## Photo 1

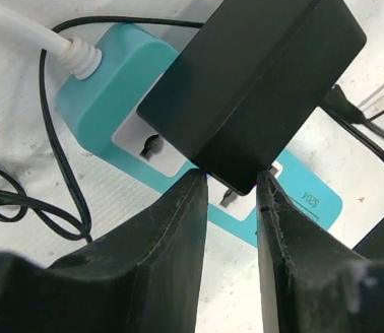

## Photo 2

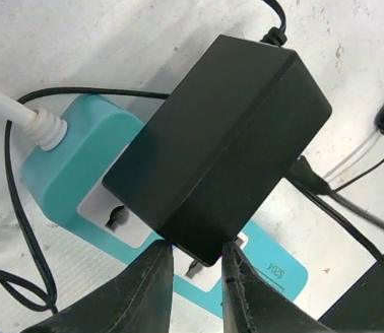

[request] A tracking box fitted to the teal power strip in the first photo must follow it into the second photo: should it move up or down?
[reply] down
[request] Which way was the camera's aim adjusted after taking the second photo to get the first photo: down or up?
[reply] down
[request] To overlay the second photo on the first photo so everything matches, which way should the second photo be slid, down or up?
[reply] up
